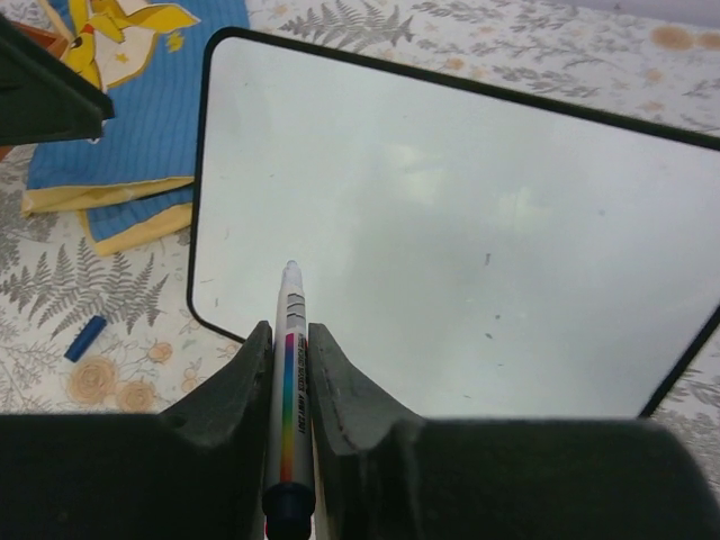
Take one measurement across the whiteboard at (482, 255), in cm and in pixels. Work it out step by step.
Real size: about 29.0 cm
Endpoints: (198, 190), (715, 310)
Apparent size = sqrt((715 - 198)^2 + (310 - 190)^2) = 531 px
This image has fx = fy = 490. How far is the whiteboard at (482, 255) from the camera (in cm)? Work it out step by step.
Depth = focal length * real size / apparent size = 490 * 29.0 / 531 = 26.8 cm
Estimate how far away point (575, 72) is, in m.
0.507
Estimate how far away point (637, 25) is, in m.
0.534
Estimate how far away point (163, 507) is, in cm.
3.9
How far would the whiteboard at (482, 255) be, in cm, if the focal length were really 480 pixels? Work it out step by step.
Depth = focal length * real size / apparent size = 480 * 29.0 / 531 = 26.2 cm
